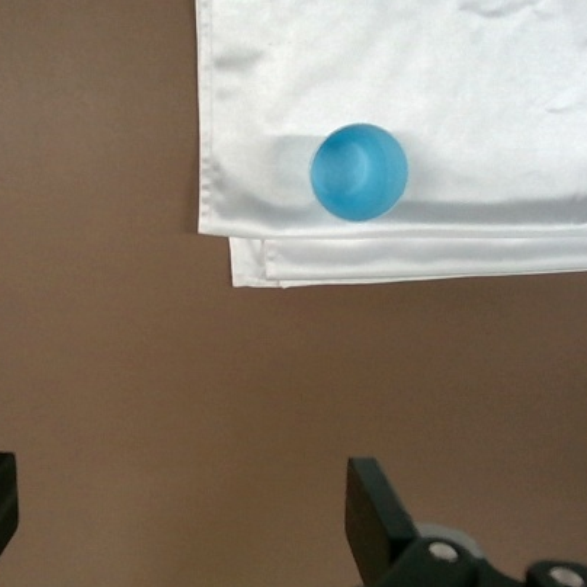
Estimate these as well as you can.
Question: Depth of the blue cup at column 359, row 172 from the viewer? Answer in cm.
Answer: Depth: 45.0 cm.

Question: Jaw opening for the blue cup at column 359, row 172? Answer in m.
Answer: Looks like 0.077 m.

